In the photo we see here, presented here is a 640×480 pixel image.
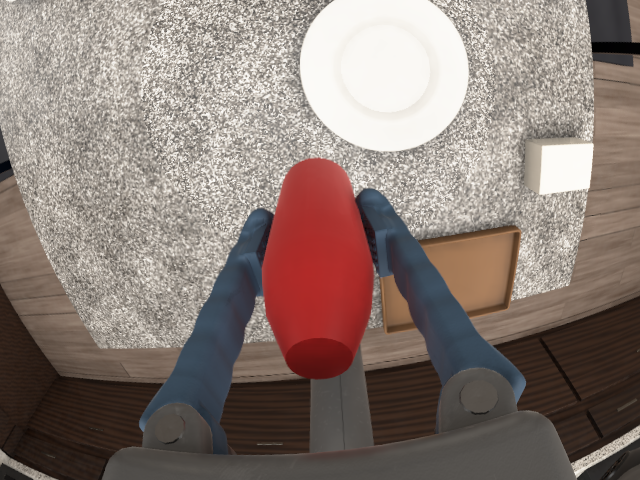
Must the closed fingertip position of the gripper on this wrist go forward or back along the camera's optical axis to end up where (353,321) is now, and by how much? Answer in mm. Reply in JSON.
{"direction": "back", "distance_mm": 82}

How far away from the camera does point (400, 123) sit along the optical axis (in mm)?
425

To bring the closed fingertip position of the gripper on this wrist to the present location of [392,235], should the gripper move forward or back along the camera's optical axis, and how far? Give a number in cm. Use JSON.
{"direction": "back", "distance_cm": 4.2}

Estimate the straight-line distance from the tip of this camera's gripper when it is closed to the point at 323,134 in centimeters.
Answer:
30.6

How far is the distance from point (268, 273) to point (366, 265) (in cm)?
3.4

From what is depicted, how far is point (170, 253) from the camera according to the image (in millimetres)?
533

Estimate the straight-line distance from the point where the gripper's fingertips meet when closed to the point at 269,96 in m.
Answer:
0.319

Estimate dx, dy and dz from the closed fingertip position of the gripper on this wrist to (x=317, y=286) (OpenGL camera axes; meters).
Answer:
(0.000, -0.021, 0.080)

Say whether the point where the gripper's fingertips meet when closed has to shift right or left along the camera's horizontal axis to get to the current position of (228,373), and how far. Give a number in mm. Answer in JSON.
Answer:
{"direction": "left", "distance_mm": 32}

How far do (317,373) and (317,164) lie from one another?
12.0cm

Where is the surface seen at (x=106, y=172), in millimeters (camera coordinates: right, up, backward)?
(-360, 114, -464)

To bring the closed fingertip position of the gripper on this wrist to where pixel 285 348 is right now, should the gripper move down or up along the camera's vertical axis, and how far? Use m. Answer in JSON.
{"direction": "down", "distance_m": 0.039}

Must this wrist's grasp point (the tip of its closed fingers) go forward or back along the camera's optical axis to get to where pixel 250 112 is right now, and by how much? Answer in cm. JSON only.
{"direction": "forward", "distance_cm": 25.5}

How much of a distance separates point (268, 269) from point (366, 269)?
34 mm

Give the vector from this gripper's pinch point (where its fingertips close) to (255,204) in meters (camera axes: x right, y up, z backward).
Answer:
(-0.098, 0.047, -0.318)

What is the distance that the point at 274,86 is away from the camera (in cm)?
41.6

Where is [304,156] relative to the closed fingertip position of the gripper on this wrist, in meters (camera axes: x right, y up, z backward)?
(-0.022, 0.113, -0.286)

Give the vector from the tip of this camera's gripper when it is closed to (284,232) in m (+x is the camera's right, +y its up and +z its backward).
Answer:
(-0.012, -0.005, 0.056)

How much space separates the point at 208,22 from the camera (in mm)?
369

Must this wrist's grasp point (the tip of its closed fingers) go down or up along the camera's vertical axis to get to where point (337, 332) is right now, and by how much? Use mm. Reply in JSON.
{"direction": "down", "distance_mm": 33}
